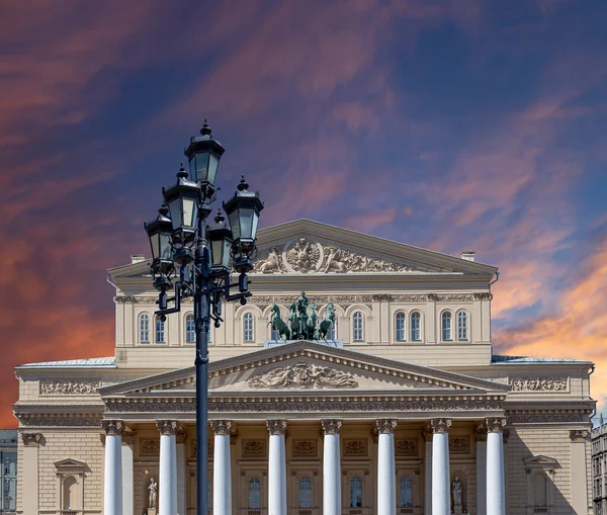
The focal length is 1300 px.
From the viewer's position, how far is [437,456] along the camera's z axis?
207ft

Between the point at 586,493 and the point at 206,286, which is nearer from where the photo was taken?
the point at 206,286

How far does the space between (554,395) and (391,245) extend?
38.3ft

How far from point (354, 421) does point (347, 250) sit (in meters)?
10.8

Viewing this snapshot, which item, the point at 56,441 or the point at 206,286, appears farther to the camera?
the point at 56,441

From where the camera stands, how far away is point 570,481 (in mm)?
67125

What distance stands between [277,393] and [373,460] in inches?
315

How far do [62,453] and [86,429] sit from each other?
69.6 inches

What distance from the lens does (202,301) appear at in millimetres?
25312

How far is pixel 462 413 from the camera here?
6322cm

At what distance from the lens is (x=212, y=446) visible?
219ft

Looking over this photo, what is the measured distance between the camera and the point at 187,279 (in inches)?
1024

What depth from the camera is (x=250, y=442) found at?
68.1 metres

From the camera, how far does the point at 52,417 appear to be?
68.1 meters

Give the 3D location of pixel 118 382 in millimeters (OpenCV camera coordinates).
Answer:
(-9456, 6425, 66438)

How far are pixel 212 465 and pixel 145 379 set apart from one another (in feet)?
23.4

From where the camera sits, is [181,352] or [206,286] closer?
[206,286]

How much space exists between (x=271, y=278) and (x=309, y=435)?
28.3ft

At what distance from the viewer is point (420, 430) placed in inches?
2660

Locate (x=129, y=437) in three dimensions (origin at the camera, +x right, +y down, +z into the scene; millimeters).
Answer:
(-8827, 9162, 66000)

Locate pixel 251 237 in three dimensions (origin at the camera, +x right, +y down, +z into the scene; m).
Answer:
(-1.06, -0.41, 26.50)
